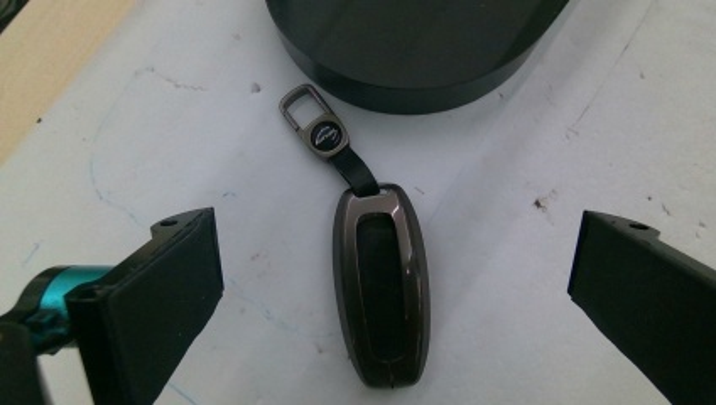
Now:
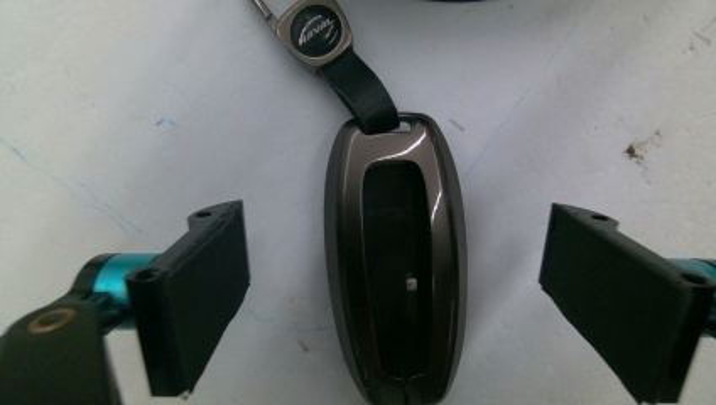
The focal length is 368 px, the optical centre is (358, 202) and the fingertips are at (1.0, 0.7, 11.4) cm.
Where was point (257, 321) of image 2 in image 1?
[286, 330]
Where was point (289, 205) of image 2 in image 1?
[309, 247]
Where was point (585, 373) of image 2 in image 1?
[525, 365]
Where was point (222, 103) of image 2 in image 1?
[265, 181]
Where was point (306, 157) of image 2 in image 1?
[320, 215]
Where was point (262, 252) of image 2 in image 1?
[289, 280]
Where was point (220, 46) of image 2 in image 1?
[266, 146]
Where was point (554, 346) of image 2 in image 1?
[501, 345]
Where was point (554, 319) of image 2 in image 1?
[499, 324]
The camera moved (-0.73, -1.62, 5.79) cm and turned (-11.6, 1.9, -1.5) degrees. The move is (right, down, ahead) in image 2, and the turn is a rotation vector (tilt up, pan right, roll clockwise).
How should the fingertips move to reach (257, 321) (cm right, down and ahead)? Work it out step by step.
Match in image 1: (286, 330)
Lens distortion: small
Without the rotation = (286, 330) rotated by (11.6, -1.9, 1.5) degrees = (275, 250)
Disparity in y = 250 - 321 = -71 px
Pixels from centre = 250 - 202 = 48 px
Depth = (focal length * move down - pixels from centre * move ahead) / disparity = (368 * (-1.62) - 48 * 5.79) / (-71) = (-596.16 - 277.92) / (-71) = -874.08 / (-71) = 12.3 cm
Right of the camera = (x - centre x) * depth / focal length = (257 - 358) * 12.3 / 368 = -3.4 cm
Down from the camera = (y - centre y) * depth / focal length = (321 - 202) * 12.3 / 368 = 4.0 cm
Offset = (right, down, depth) - fingertips = (-3.4, 4.0, 12.3) - (1.0, 0.7, 11.4) = (-4.4, 3.3, 0.9) cm
Between the fingers? no
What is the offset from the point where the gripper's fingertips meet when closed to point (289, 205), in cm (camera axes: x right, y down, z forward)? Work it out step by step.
Match in image 1: (309, 247)
Lens distortion: small
Without the rotation = (309, 247) rotated by (11.6, -1.9, 1.5) degrees = (297, 171)
Disparity in y = 171 - 205 = -34 px
Pixels from centre = 171 - 202 = -31 px
Depth = (focal length * move down - pixels from centre * move ahead) / disparity = (368 * (-1.62) - (-31) * 5.79) / (-34) = (-596.16 - (-179.49)) / (-34) = -416.67 / (-34) = 12.3 cm
Right of the camera = (x - centre x) * depth / focal length = (289 - 358) * 12.3 / 368 = -2.3 cm
Down from the camera = (y - centre y) * depth / focal length = (205 - 202) * 12.3 / 368 = 0.1 cm
Offset = (right, down, depth) - fingertips = (-2.3, 0.1, 12.3) - (1.0, 0.7, 11.4) = (-3.3, -0.6, 0.9) cm
Between the fingers? maybe
